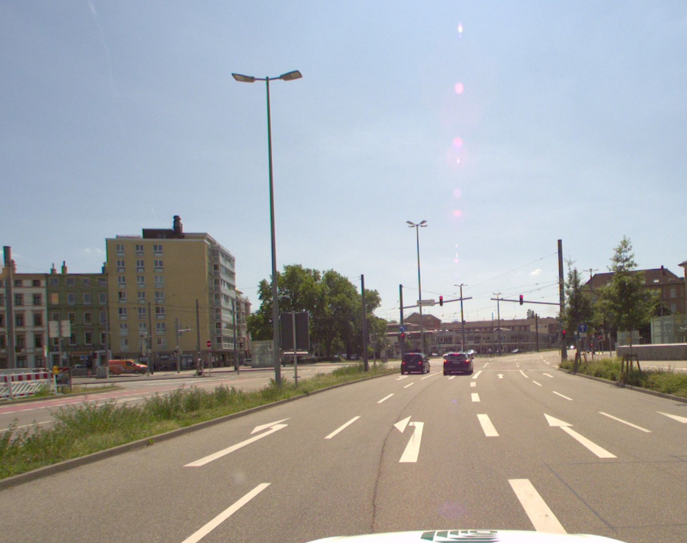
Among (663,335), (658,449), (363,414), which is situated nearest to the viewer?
(658,449)

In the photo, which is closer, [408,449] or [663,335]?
[408,449]

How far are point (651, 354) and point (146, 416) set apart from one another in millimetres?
38350

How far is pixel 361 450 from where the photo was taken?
7.29 m

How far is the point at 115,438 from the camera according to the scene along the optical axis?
8741 mm

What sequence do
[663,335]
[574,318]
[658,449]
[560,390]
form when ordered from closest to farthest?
[658,449]
[560,390]
[574,318]
[663,335]

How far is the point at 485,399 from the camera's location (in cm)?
1387

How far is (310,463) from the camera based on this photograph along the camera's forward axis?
258 inches

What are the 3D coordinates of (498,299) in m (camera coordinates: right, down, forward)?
(13.22, 2.16, 38.61)

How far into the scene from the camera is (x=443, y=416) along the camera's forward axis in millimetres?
10529

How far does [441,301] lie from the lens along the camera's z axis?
3930 centimetres

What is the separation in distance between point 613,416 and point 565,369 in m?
22.6

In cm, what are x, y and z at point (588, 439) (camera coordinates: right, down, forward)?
(411, 275, 696)

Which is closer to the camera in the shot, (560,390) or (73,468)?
(73,468)

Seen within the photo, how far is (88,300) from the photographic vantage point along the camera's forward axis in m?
92.0

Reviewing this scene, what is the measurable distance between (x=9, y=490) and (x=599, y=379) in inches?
826

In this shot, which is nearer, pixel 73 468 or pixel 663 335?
pixel 73 468

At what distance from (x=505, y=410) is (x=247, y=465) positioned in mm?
7100

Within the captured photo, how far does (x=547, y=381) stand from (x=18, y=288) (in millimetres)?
94450

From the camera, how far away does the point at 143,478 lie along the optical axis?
6364mm

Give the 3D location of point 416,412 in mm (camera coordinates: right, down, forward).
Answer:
(1862, 3545, 11612)

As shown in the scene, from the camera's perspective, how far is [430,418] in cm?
1043

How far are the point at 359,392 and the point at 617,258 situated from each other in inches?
496
